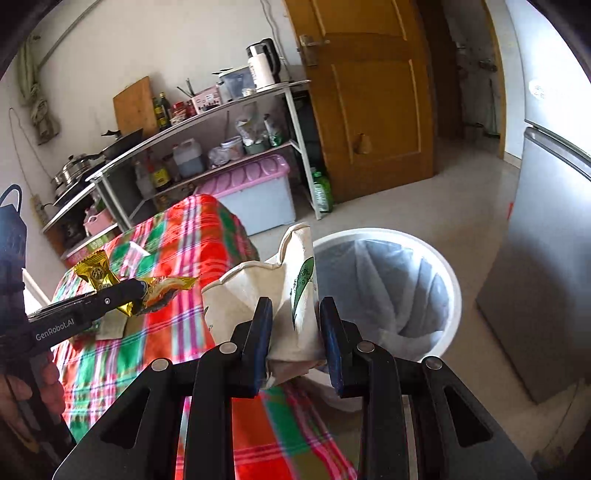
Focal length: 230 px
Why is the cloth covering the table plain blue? The cloth is not plain blue; it has a multicoloured plaid pattern with red, green and white.
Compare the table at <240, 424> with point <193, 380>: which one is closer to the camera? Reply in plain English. Point <193, 380> is the nearer one.
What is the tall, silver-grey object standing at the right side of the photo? A refrigerator
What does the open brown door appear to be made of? The door appears to be made of wood.
